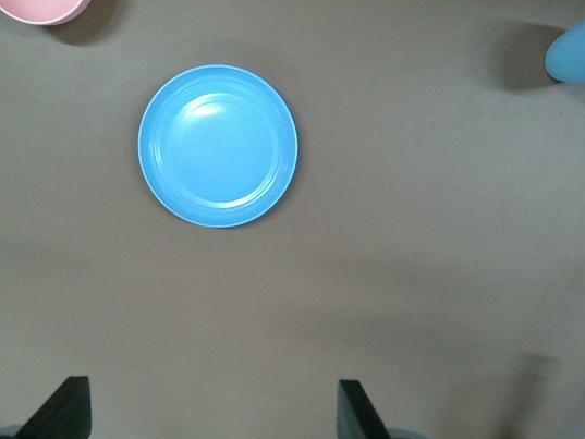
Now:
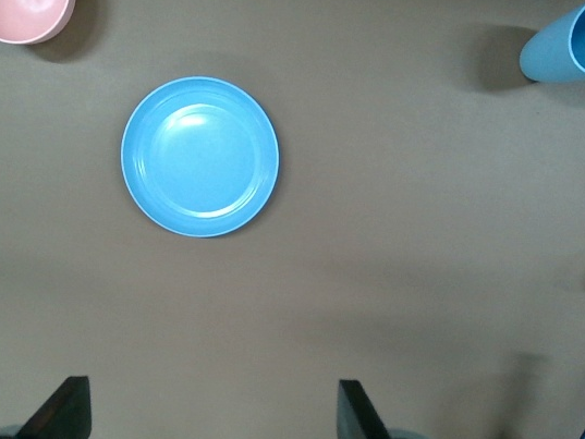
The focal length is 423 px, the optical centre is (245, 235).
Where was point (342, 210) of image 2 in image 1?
[358, 205]
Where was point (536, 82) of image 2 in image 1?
[561, 82]
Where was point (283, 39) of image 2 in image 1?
[307, 30]
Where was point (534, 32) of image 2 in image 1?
[561, 31]
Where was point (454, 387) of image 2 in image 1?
[462, 385]
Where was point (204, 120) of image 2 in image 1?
[223, 109]
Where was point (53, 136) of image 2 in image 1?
[69, 120]
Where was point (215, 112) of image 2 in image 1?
[234, 102]
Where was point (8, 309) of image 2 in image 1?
[17, 294]
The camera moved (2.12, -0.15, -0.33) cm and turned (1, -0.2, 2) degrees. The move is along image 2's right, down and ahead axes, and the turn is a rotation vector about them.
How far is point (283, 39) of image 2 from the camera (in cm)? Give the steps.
In image 1: (307, 30)
Lens distortion: small
Corrected for the turn = (307, 30) rotated by (-1, 0.2, -2) degrees = (301, 37)
Shift in x = 301 - 283 = 18 px
Pixels from centre = 301 - 245 = 56 px
Depth = (focal length * move right - pixels from centre * move ahead) / shift = (423 * 2.12 - 56 * (-0.33)) / 18 = (896.76 - (-18.48)) / 18 = 915.24 / 18 = 50.8 cm
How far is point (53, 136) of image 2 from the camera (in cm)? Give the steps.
In image 1: (69, 120)
Lens distortion: small
Corrected for the turn = (69, 120) rotated by (-1, 0.2, -2) degrees = (68, 134)
Shift in x = 68 - 53 = 15 px
Pixels from centre = 68 - 245 = -177 px
Depth = (focal length * move right - pixels from centre * move ahead) / shift = (423 * 2.12 - (-177) * (-0.33)) / 15 = (896.76 - 58.41) / 15 = 838.35 / 15 = 55.9 cm
